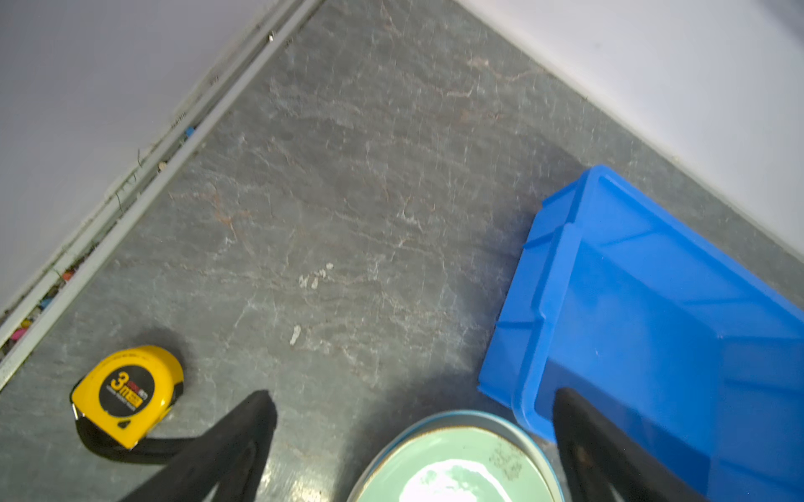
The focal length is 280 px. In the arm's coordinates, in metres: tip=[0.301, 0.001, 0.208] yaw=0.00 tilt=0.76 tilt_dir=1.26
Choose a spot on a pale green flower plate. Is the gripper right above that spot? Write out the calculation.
Pale green flower plate: pixel (457, 469)
Spot straight below the gripper: (347, 353)
Offset right in the image: about 0.102 m
Offset up in the image: about -0.096 m
Image right, in the arm's axes = (cos(yaw), sin(yaw)) = (cos(0.00), sin(0.00)) = (1.000, 0.000)
Image up, in the arm's axes = (-sin(yaw), cos(yaw)) = (0.000, 1.000)
Move = offset right * image right + offset up * image up = 0.102 * (1.000, 0.000) + (-0.096) * (0.000, 1.000) = (0.102, -0.096) m
Target = tip + move = (0.301, 0.001) + (0.102, -0.096) = (0.403, -0.095) m
Length of the move = sqrt(0.102^2 + (-0.096)^2) = 0.140 m
Lined up (within 0.02 m)? 0.140 >= 0.02, so no
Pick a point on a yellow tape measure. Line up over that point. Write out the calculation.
Yellow tape measure: pixel (126, 393)
Spot straight below the gripper: (347, 353)
Offset right in the image: about -0.164 m
Offset up in the image: about -0.020 m
Image right, in the arm's axes = (cos(yaw), sin(yaw)) = (cos(0.00), sin(0.00)) = (1.000, 0.000)
Image up, in the arm's axes = (-sin(yaw), cos(yaw)) = (0.000, 1.000)
Move = offset right * image right + offset up * image up = -0.164 * (1.000, 0.000) + (-0.020) * (0.000, 1.000) = (-0.164, -0.020) m
Target = tip + move = (0.301, 0.001) + (-0.164, -0.020) = (0.137, -0.019) m
Length of the move = sqrt((-0.164)^2 + (-0.020)^2) = 0.165 m
Already lined up (within 0.02 m)? 0.165 >= 0.02, so no
